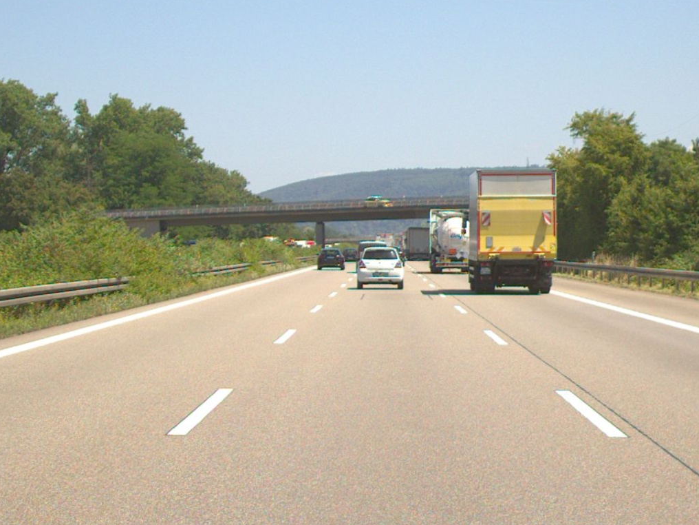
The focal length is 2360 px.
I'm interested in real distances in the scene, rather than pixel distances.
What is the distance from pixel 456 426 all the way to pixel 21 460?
4.47 m

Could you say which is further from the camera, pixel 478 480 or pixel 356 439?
pixel 356 439

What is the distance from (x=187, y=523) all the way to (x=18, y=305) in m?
29.7

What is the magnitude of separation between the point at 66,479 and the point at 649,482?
12.3ft

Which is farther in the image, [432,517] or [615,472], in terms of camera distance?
[615,472]

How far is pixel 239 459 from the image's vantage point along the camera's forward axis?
16.8m

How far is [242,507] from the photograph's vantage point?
13.8m

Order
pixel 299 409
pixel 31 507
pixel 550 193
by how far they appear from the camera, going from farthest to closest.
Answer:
pixel 550 193
pixel 299 409
pixel 31 507

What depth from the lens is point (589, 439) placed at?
18.4 meters

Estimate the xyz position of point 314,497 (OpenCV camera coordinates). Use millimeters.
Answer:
(-208, 1413, 14281)

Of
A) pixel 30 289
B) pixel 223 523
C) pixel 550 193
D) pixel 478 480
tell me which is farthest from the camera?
pixel 550 193

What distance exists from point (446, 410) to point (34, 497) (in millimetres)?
7918

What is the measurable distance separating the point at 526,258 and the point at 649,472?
5849cm

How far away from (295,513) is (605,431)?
6364 millimetres

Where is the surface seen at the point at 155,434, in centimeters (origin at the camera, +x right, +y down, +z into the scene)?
(-156, 137, 1895)

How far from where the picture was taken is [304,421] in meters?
20.1

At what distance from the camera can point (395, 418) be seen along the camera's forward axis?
20697 millimetres

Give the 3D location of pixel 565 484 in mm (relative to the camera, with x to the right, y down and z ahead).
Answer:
(1389, 1408, 15078)

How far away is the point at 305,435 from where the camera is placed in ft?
62.2

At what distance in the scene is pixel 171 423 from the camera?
19845 millimetres

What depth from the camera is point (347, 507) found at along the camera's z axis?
1370 centimetres

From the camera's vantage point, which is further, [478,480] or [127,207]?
[127,207]

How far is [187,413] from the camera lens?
2080 centimetres
